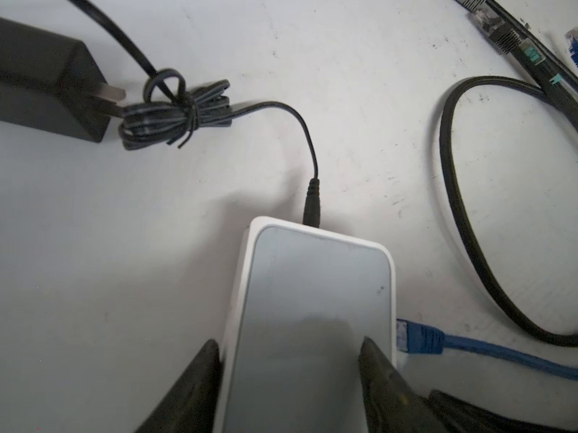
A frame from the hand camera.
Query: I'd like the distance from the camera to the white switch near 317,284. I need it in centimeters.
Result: 10 cm.
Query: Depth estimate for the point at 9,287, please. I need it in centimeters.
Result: 9 cm.
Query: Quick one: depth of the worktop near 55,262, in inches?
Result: 4 in.
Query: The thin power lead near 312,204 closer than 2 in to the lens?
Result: No.
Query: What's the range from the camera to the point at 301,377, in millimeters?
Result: 88 mm.
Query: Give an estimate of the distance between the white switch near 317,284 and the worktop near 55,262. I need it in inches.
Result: 4 in.
